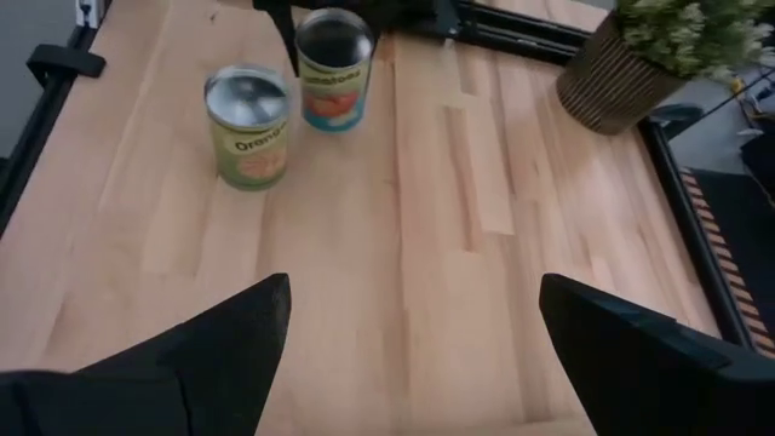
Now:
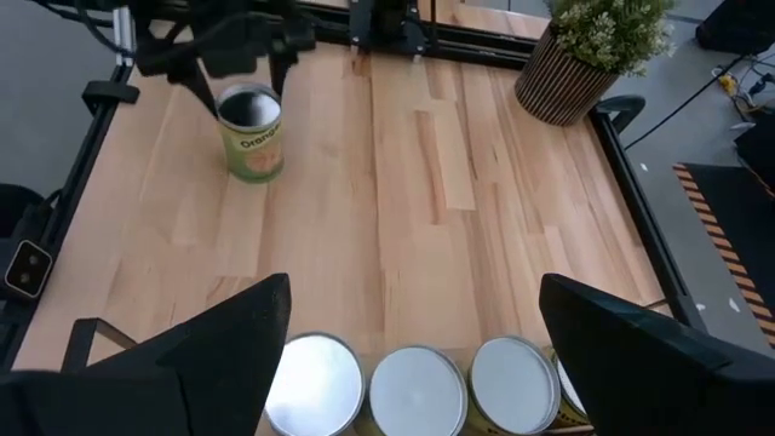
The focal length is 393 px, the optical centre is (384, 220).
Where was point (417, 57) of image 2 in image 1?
[448, 41]
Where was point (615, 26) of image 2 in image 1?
[705, 21]
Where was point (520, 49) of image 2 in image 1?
[564, 40]
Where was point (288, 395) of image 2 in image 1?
out of view
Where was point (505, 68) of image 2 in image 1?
[545, 61]
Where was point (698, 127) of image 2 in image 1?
[705, 131]
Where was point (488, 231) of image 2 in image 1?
[529, 262]
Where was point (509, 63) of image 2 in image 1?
[551, 56]
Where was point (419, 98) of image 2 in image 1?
[449, 92]
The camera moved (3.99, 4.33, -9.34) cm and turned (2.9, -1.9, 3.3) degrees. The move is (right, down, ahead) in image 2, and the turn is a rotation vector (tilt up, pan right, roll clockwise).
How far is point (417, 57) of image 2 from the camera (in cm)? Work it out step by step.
In image 1: (448, 41)
Lens distortion: small
Corrected for the turn = (448, 41) rotated by (-2.9, 1.9, -3.3) degrees = (450, 60)
Shift in x = 450 - 417 = 33 px
Pixels from centre = 450 - 384 = 66 px
Depth = (focal length * move right - pixels from centre * move ahead) / shift = (393 * 3.99 - 66 * (-9.34)) / 33 = (1568.07 - (-616.44)) / 33 = 2184.51 / 33 = 66.2 cm
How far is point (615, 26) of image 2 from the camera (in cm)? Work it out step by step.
In image 1: (705, 21)
Lens distortion: small
Corrected for the turn = (705, 21) rotated by (-2.9, 1.9, -3.3) degrees = (707, 22)
Shift in x = 707 - 615 = 92 px
Pixels from centre = 707 - 384 = 323 px
Depth = (focal length * move right - pixels from centre * move ahead) / shift = (393 * 3.99 - 323 * (-9.34)) / 92 = (1568.07 - (-3016.82)) / 92 = 4584.89 / 92 = 49.8 cm
